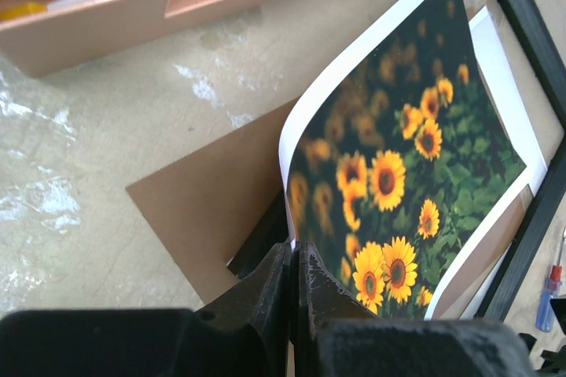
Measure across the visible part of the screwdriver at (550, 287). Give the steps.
Actual size ≈ 16.4 cm
Edge pixels: (542, 330), (564, 227)
Size in pixels = sqrt((564 - 542)^2 + (330 - 227)^2) = 105 px
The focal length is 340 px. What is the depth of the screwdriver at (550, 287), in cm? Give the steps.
Distance from the camera = focal length * actual size / size in pixels = 340 * 16.4 / 105 = 53.1 cm
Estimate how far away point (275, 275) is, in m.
0.101
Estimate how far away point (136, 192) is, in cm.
23.5
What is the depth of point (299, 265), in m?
0.112
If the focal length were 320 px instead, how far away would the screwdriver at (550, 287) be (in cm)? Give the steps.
Distance from the camera = focal length * actual size / size in pixels = 320 * 16.4 / 105 = 50.0 cm
